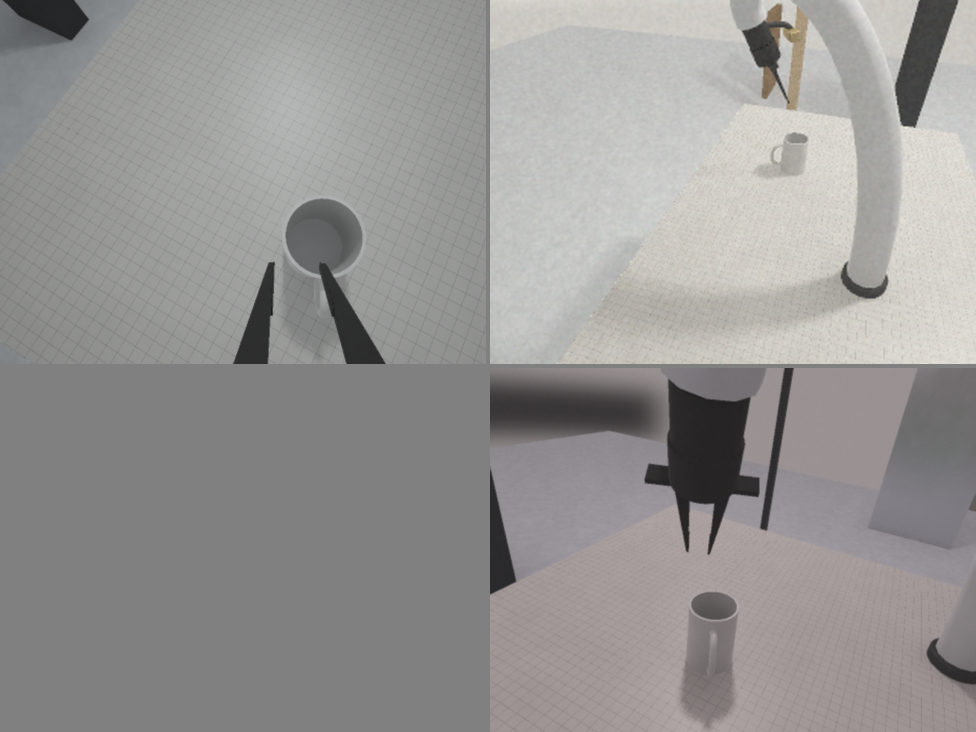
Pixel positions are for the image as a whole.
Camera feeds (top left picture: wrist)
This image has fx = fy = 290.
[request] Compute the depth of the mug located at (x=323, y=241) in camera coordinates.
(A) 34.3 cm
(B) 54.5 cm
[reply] A
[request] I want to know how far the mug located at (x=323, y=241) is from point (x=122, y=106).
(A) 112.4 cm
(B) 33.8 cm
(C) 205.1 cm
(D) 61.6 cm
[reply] B
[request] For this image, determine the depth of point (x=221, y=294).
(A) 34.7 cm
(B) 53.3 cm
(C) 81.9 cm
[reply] A
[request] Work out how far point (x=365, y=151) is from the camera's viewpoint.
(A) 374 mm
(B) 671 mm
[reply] A
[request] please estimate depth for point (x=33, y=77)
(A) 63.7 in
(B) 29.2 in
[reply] A
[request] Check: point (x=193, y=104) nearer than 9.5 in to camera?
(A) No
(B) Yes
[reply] A
